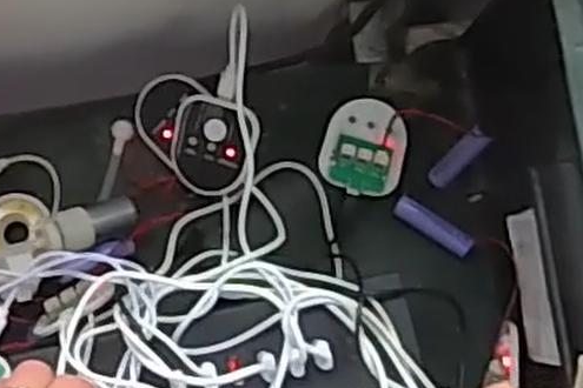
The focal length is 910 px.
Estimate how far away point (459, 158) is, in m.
0.538
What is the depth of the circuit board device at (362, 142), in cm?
55.8
